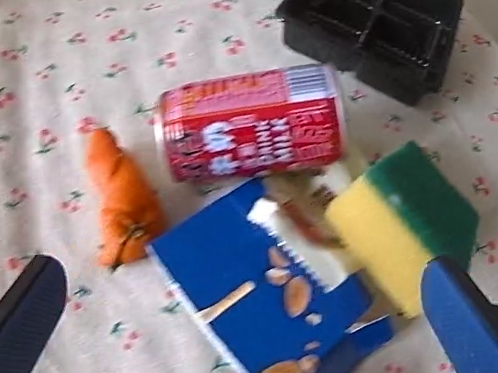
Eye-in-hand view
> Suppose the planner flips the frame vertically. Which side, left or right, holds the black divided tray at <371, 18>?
right
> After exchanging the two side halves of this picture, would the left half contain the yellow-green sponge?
yes
